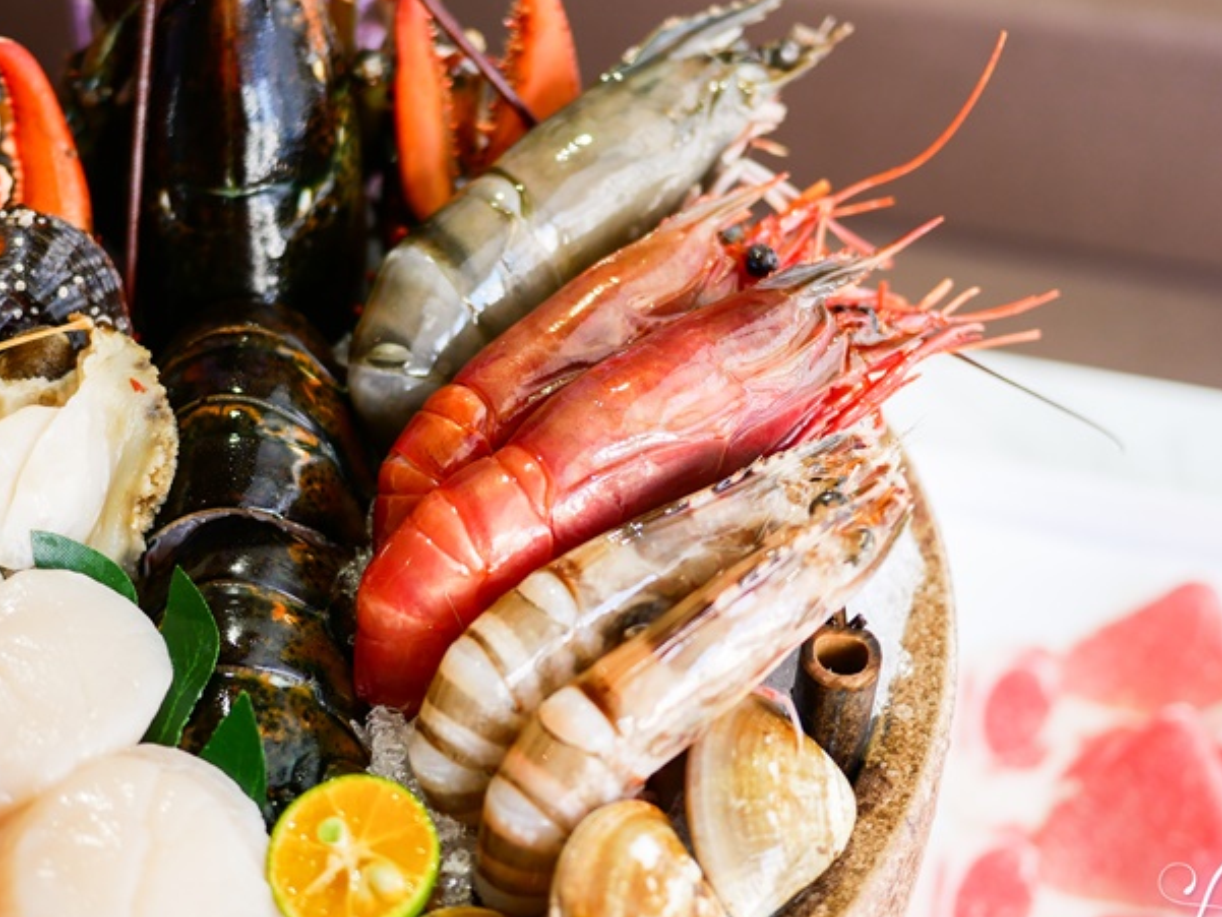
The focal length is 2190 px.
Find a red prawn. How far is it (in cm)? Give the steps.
Position in the image: (637, 450)
Opposite edges: (356, 627), (1040, 297)
Size in the image = √((1040 - 356)² + (627 - 297)²) = 759 px
Real size ≈ 15.5 cm
Distance = focal length × real size / size in the image = 2190 × 15.5 / 759 = 44.7 cm
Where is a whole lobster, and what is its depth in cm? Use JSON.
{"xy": [236, 92], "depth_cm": 49.1}
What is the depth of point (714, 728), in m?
0.407
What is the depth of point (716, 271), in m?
0.484
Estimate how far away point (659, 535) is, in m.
0.423
